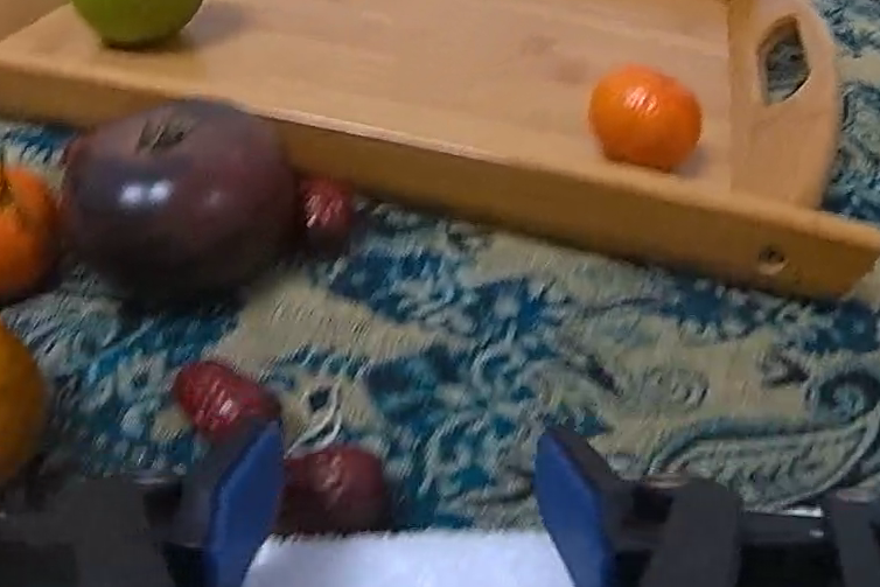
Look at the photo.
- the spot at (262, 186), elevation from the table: 3 centimeters.
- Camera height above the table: 16 centimeters.
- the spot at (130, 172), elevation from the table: 4 centimeters.
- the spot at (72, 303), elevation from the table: 0 centimeters.
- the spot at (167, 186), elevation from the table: 4 centimeters.
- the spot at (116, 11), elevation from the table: 3 centimeters.
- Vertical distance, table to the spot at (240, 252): 2 centimeters.
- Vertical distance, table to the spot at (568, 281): 0 centimeters.
